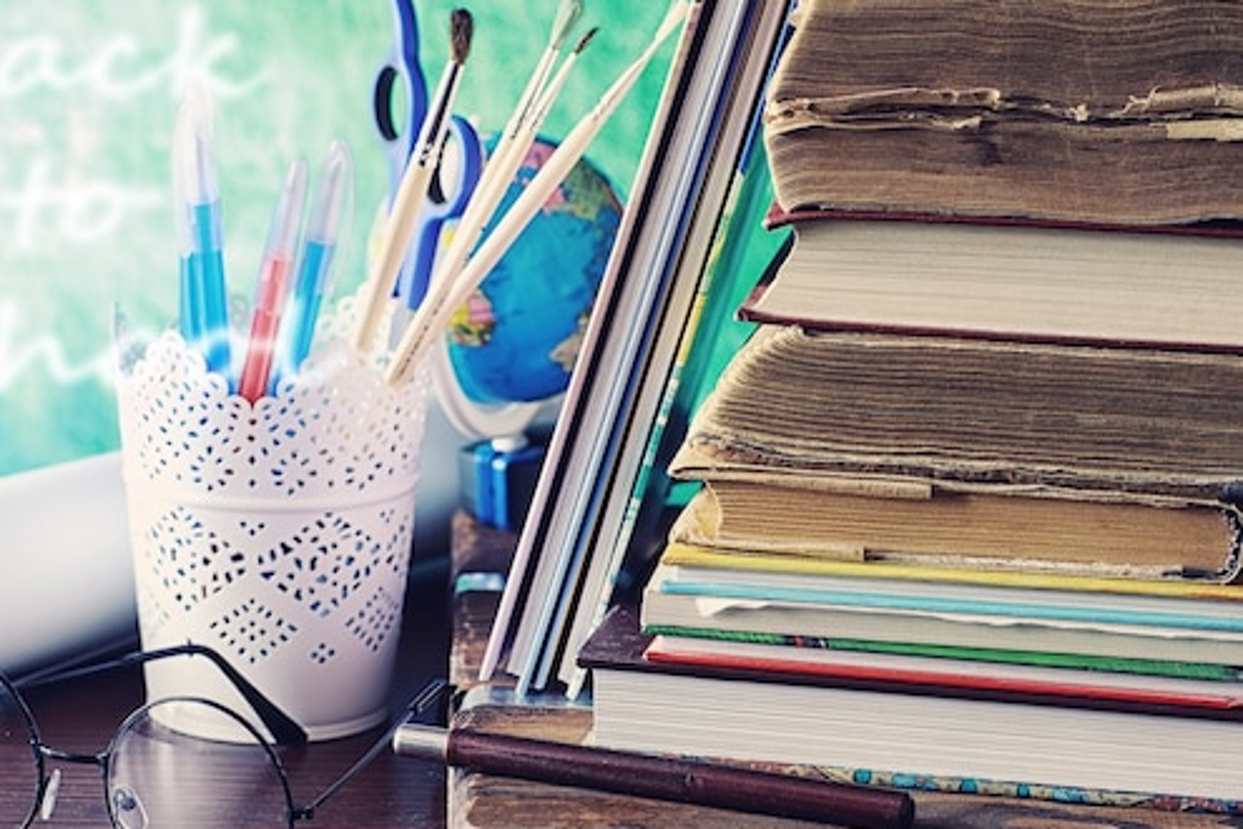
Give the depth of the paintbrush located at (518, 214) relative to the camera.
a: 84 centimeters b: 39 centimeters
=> a
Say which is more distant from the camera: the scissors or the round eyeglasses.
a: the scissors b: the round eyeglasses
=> a
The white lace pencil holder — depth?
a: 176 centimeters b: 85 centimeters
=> b
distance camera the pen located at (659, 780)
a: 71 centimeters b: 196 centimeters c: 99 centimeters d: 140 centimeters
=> a
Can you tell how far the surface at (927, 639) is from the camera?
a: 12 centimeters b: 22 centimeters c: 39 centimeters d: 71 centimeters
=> d
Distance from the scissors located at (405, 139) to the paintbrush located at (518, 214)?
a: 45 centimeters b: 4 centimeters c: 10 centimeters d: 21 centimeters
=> c
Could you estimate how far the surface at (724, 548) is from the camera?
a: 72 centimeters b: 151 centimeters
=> a
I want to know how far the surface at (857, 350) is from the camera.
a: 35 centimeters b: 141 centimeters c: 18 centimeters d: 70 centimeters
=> d
